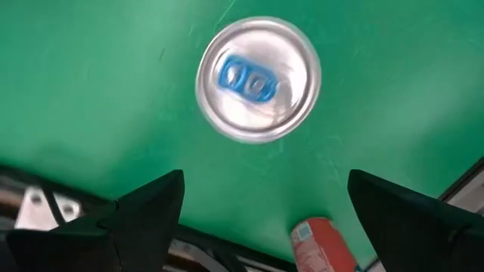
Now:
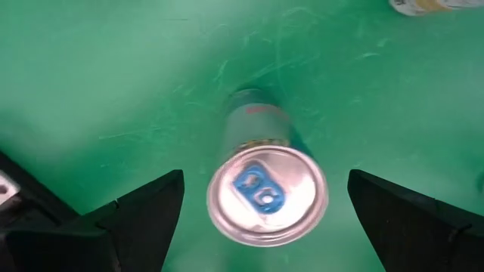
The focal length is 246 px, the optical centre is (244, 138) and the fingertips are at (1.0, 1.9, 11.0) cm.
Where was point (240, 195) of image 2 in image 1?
[235, 94]
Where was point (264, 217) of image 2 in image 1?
[266, 109]
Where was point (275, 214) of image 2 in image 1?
[274, 100]
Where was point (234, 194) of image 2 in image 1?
[231, 96]
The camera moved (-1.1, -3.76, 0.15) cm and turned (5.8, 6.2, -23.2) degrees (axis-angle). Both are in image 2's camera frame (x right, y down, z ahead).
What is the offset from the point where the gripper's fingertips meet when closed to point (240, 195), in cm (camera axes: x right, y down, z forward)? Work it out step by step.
Same point in image 1: (235, 94)
Lens distortion: small
With the camera's turn undone = (235, 94) rotated by (-5.8, -6.2, 23.2) degrees = (222, 113)
Disparity in y = 113 - 195 = -82 px
Pixels from centre = 113 - 138 = -25 px
Depth = (focal length · move down - pixels from centre · move ahead) / disparity = (246 · (-3.76) - (-25) · 0.15) / (-82) = (-924.96 - (-3.75)) / (-82) = -921.21 / (-82) = 11.2 cm
Right of the camera = (x - centre x) · depth / focal length = (240 - 244) · 11.2 / 246 = -0.2 cm
Down from the camera = (y - centre y) · depth / focal length = (195 - 138) · 11.2 / 246 = 2.6 cm
From the fingertips = (right, down, depth) - fingertips = (-0.2, 2.6, 11.2) - (1.0, 1.9, 11.0) = (-1.2, 0.7, 0.2) cm
Would the fingertips close on that exact spot? yes
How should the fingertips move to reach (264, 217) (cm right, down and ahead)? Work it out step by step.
Same point in image 1: (266, 109)
Lens distortion: small
With the camera's turn undone = (266, 109) rotated by (-5.8, -6.2, 23.2) degrees = (245, 139)
Disparity in y = 139 - 217 = -78 px
Pixels from centre = 139 - 138 = 1 px
Depth = (focal length · move down - pixels from centre · move ahead) / disparity = (246 · (-3.76) - 1 · 0.15) / (-78) = (-924.96 - 0.15) / (-78) = -925.11 / (-78) = 11.9 cm
Right of the camera = (x - centre x) · depth / focal length = (264 - 244) · 11.9 / 246 = 1.0 cm
Down from the camera = (y - centre y) · depth / focal length = (217 - 138) · 11.9 / 246 = 3.8 cm
From the fingertips = (right, down, depth) - fingertips = (1.0, 3.8, 11.9) - (1.0, 1.9, 11.0) = (0.0, 1.9, 0.9) cm
Would the fingertips close on that exact spot? no
